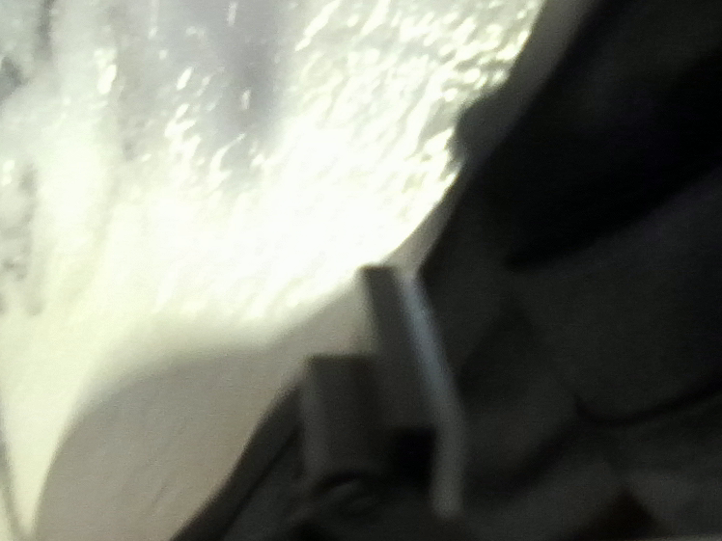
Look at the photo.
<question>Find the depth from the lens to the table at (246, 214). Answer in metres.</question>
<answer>0.176</answer>
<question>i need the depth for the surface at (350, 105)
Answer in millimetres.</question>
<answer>168</answer>
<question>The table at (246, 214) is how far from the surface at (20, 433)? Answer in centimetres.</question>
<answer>6.4</answer>
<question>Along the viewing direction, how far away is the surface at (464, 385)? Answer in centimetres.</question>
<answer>18.3</answer>
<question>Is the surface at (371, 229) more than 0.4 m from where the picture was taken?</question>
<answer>No.</answer>
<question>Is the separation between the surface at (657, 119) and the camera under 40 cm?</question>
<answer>Yes.</answer>
